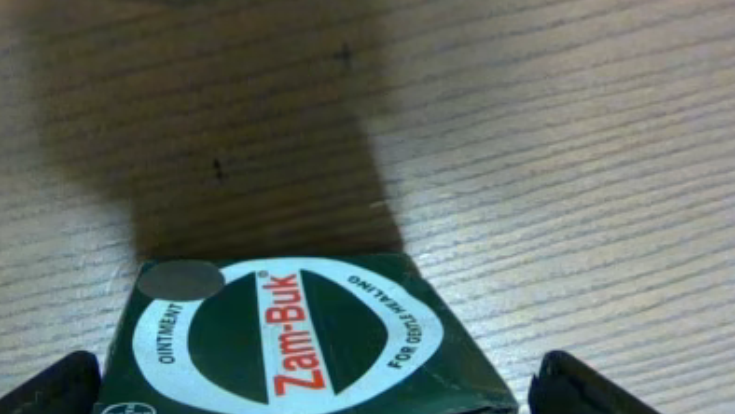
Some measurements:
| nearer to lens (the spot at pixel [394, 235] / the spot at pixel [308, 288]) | The spot at pixel [308, 288]. |
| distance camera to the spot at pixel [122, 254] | 133 millimeters. |
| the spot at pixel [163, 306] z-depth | 112 millimeters. |
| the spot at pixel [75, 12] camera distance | 119 millimeters. |
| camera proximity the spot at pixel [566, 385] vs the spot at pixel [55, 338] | The spot at pixel [566, 385]. |
